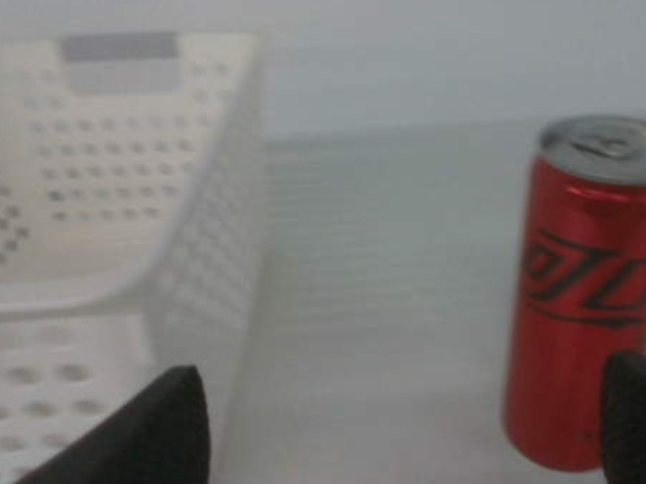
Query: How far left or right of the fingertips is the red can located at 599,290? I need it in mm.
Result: right by 70 millimeters
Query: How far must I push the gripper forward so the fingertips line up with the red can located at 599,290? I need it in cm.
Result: around 10.5 centimeters
